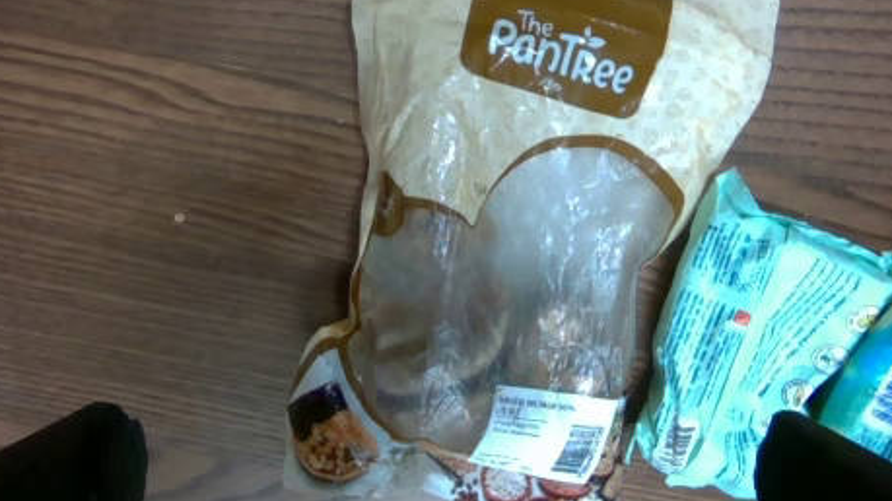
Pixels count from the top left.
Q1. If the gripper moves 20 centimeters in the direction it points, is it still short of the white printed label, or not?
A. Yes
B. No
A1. B.

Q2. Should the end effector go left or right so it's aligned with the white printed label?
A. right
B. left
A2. A.

